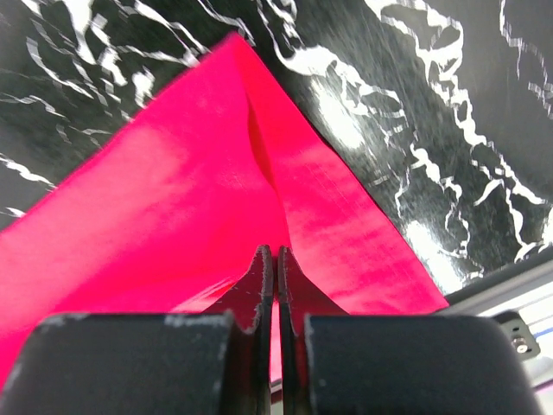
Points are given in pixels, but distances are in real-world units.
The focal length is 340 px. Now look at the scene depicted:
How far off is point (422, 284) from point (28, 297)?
0.340 metres

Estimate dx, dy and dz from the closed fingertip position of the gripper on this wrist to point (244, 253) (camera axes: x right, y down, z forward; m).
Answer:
(-0.025, 0.013, 0.113)

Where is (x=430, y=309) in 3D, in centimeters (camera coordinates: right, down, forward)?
(13.2, 8.7, 29.5)

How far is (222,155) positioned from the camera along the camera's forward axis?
0.733 ft

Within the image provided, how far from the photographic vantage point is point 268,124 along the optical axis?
0.707 ft

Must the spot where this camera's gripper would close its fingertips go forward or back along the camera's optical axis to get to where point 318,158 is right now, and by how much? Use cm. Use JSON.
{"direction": "forward", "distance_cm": 7.7}

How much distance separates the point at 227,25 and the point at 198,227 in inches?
5.37

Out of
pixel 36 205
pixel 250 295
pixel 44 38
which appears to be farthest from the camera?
pixel 36 205

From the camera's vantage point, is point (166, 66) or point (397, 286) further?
point (397, 286)

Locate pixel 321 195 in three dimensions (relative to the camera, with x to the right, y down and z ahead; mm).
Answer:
(30, -11, 242)

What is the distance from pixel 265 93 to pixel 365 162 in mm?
82

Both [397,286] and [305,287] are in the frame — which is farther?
[397,286]

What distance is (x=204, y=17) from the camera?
0.187 meters

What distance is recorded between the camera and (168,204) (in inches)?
9.59

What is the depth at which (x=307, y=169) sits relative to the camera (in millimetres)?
231

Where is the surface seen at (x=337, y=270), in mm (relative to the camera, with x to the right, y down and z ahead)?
(47, 49, 279)

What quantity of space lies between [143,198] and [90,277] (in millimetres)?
95

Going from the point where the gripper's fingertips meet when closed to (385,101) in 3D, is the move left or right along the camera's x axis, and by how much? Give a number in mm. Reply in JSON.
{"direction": "right", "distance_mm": 68}

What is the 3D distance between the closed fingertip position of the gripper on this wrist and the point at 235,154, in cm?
9.8

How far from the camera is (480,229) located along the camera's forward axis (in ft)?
0.861

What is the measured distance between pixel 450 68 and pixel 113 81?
20.4 cm

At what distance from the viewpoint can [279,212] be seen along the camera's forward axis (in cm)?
24.8

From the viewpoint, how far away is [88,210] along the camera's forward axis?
9.79 inches

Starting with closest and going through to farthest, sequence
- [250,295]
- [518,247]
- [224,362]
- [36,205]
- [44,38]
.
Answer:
1. [224,362]
2. [250,295]
3. [44,38]
4. [36,205]
5. [518,247]

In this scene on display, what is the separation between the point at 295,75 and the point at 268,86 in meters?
0.017

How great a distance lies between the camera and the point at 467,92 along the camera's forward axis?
208mm

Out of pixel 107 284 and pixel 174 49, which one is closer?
pixel 174 49
